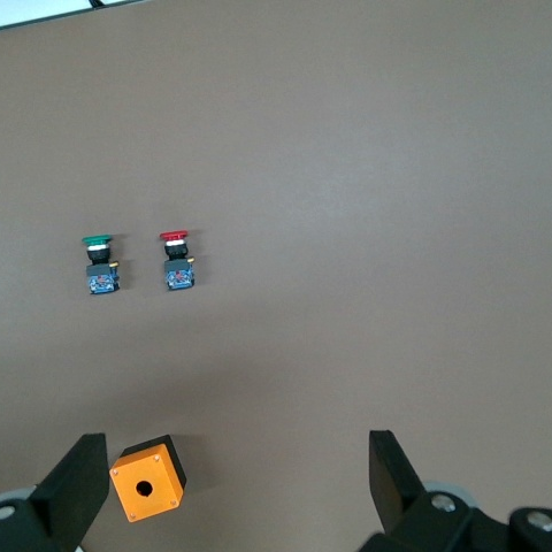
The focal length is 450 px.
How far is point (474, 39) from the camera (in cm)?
60.4
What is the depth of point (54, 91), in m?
0.607
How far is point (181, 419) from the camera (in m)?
0.643
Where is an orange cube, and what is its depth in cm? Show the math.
Location: (145, 478)
Endpoints: (115, 491), (180, 469)
Span in pixels = sqrt((180 - 115)^2 + (491 - 469)^2) = 69 px
Physical span ≈ 8.9 cm
Distance from the camera = focal length * physical span / span in pixels = 450 * 8.9 / 69 = 58.0 cm
